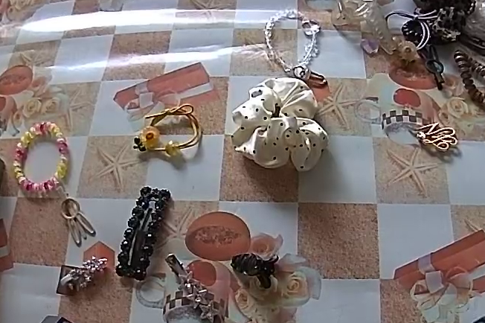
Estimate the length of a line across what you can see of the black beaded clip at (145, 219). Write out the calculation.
Physical span ≈ 7.9 cm
Endpoints: (128, 277), (155, 188)
Span in the image = sqrt((155 - 128)^2 + (277 - 188)^2) = 93 px
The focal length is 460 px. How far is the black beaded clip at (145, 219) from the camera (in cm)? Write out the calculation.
Distance = focal length * physical span / span in the image = 460 * 7.9 / 93 = 39.1 cm
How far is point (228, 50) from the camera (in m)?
0.443
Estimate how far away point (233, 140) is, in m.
0.387
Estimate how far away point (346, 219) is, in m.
0.374
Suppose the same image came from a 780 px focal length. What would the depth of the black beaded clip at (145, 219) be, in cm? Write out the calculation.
Distance = focal length * physical span / span in the image = 780 * 7.9 / 93 = 66.3 cm
